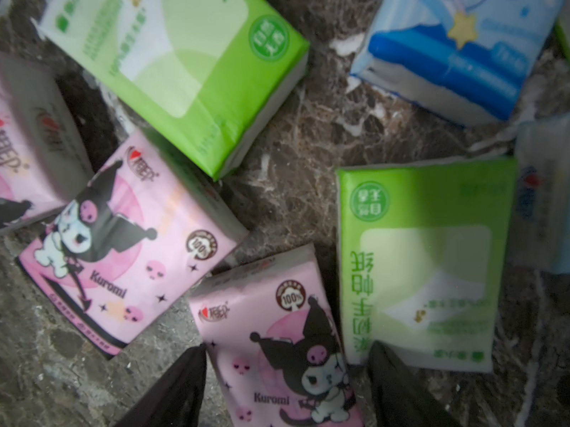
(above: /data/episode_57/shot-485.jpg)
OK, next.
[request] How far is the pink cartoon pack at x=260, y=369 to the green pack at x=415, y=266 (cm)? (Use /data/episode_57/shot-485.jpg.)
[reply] That's roughly 6.7 centimetres.
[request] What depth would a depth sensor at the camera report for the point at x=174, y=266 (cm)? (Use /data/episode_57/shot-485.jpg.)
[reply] About 8.6 centimetres from the camera.
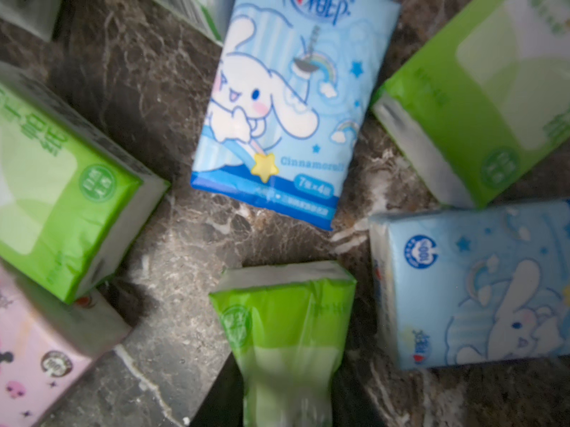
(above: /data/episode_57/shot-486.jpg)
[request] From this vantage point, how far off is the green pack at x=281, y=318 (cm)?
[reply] About 7.5 centimetres.
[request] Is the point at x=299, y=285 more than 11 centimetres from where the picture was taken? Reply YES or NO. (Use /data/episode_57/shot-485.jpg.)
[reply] NO
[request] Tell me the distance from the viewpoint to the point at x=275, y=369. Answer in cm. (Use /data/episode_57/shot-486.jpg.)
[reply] Approximately 7.3 centimetres.
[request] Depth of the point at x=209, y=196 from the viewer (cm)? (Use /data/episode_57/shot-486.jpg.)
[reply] Roughly 11.0 centimetres.
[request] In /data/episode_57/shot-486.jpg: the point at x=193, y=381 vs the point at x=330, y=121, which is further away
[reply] The point at x=193, y=381 is further.
